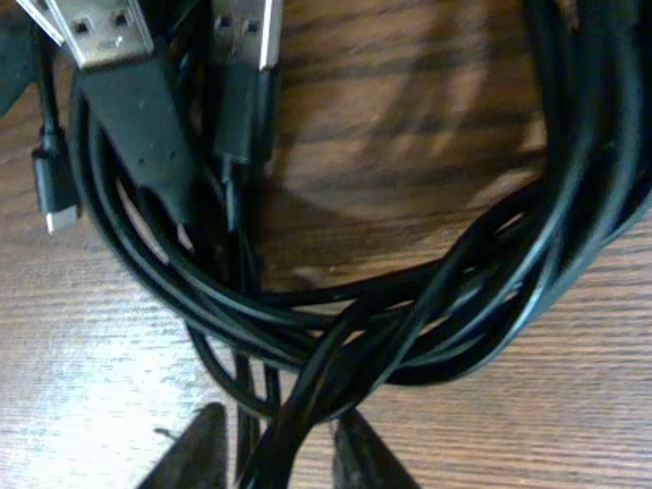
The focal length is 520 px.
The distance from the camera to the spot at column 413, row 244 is 11cm.
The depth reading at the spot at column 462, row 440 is 12cm.
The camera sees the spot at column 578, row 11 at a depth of 8cm.
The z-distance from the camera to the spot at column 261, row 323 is 11cm.
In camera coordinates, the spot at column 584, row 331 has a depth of 10cm.
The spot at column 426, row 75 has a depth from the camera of 10cm.
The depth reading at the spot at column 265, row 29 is 9cm.
